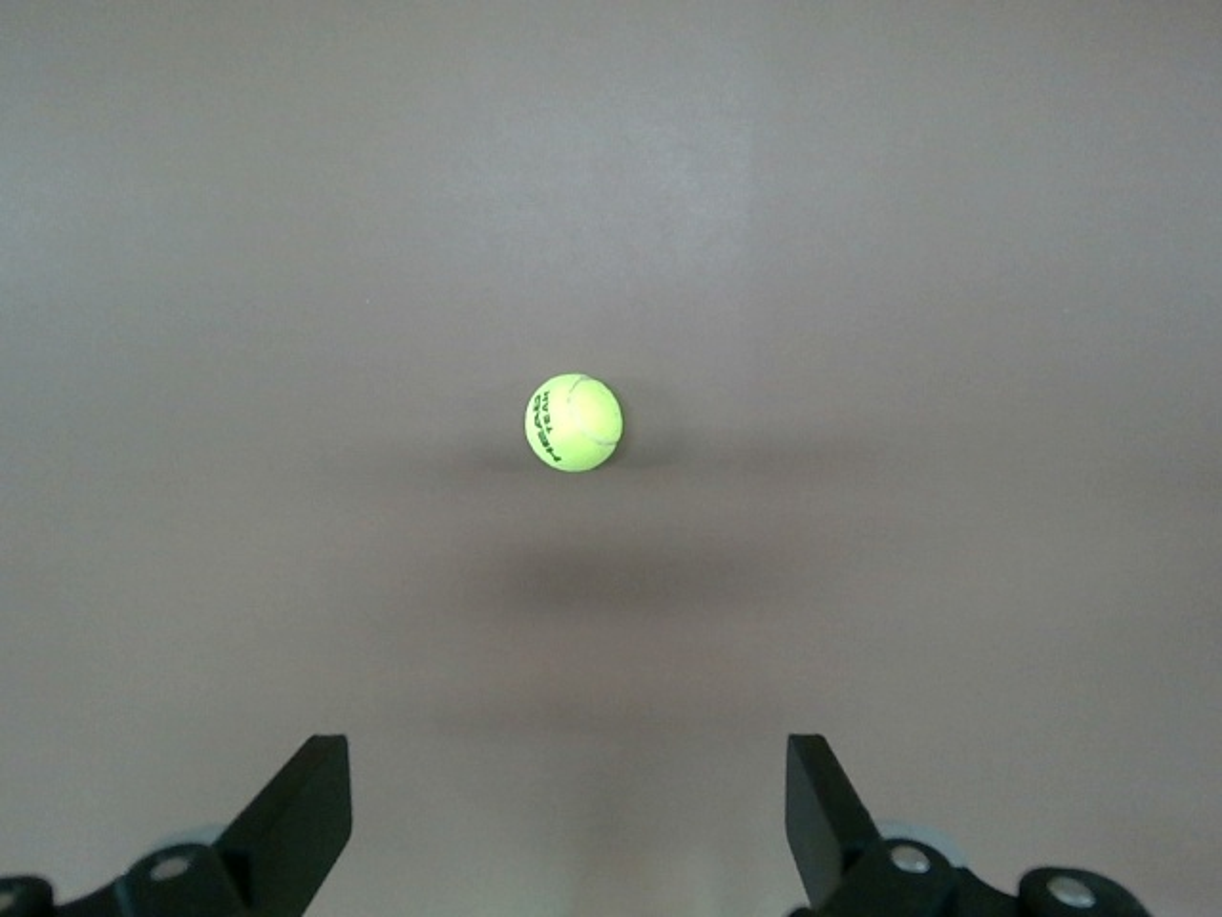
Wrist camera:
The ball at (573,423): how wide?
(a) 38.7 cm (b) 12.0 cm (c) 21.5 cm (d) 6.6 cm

d

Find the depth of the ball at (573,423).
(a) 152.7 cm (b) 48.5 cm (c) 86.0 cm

b

